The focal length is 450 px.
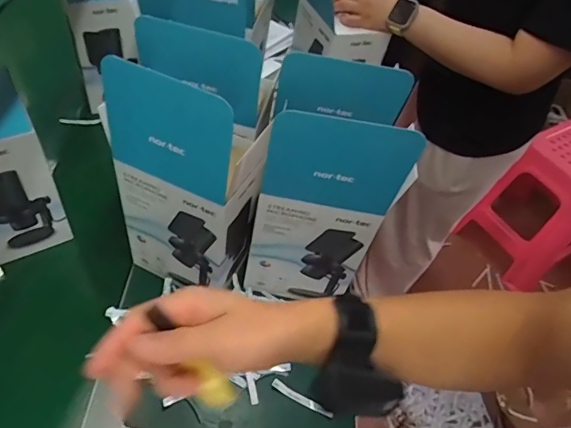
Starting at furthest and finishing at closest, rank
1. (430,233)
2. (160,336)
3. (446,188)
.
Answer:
(430,233), (446,188), (160,336)

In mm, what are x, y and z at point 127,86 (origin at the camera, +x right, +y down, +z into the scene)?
(-155, -125, 438)

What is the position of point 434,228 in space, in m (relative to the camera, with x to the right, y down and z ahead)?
(0.381, 0.036, 1.188)

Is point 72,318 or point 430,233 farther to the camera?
point 430,233

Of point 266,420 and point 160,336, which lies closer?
point 160,336

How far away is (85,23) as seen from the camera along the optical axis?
2.498 ft

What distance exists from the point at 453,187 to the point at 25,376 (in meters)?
0.90

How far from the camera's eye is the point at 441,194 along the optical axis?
3.474ft

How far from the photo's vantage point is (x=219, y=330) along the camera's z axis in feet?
1.03

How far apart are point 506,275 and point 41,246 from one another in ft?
5.33

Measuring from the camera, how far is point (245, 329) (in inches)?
12.76

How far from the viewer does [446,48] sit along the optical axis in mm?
800

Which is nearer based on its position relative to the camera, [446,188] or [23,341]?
[23,341]

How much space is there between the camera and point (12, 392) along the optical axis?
0.69 m

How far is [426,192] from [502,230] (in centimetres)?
79.2

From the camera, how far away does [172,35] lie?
48.9 centimetres

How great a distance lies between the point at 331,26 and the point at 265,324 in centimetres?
59.8

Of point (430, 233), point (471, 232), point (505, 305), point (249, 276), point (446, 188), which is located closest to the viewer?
point (505, 305)

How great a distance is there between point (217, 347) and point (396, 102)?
0.35 meters

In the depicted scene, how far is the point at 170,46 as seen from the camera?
503mm

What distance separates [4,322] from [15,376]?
0.286 ft

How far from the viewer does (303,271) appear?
0.64 metres

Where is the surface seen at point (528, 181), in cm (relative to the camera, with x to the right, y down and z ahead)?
(92.7, -12.5, 178.9)
